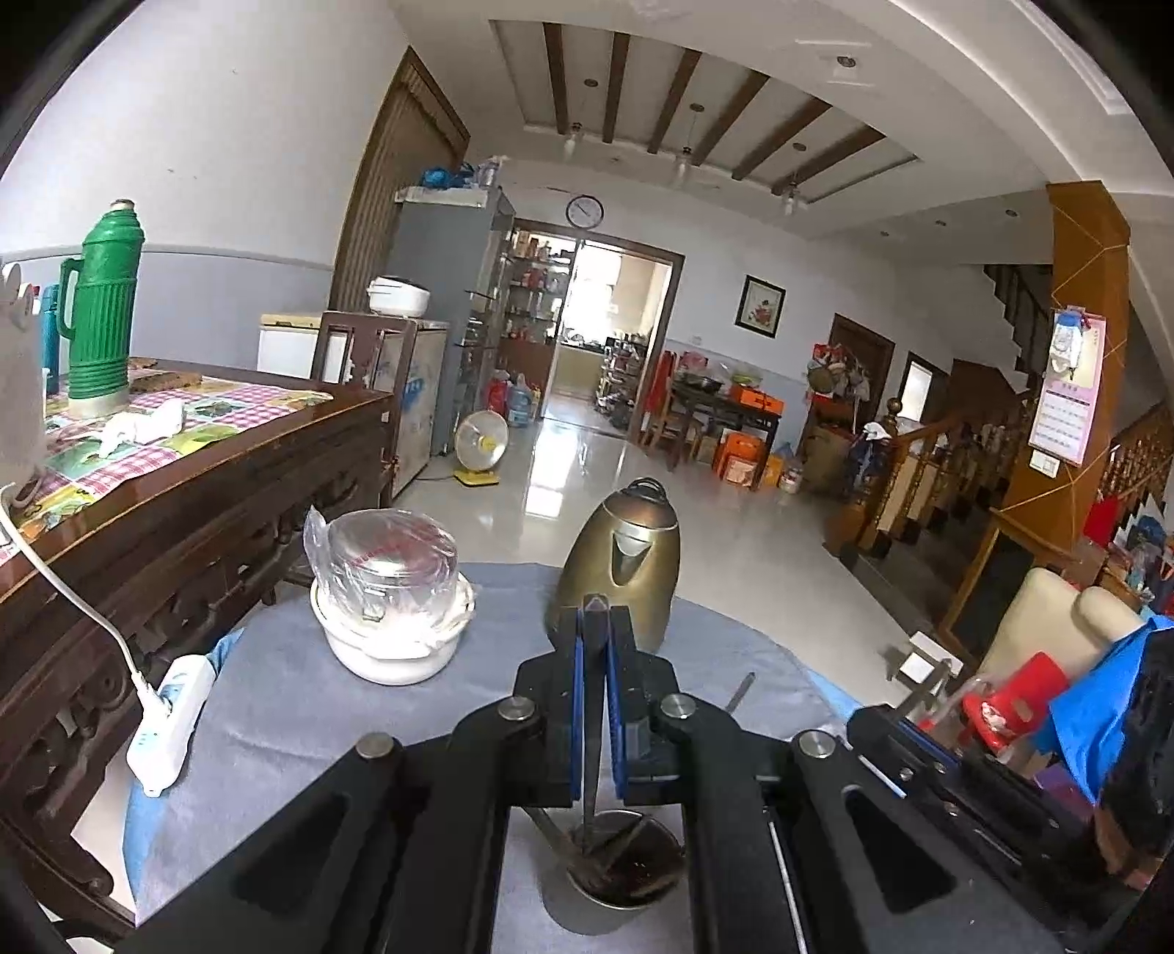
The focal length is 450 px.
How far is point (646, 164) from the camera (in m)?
3.255
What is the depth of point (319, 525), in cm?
39.5
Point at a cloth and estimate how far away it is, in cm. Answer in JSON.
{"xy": [283, 710], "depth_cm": 33.8}
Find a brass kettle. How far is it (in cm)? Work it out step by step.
Pixel: (625, 555)
Opposite edges: (571, 548), (678, 572)
Span in the image = √((678 - 571)² + (572 - 548)²) = 110 px
Actual span ≈ 13.1 cm
Depth = focal length × actual span / span in the image = 450 × 13.1 / 110 = 53.6 cm
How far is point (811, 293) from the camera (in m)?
4.099
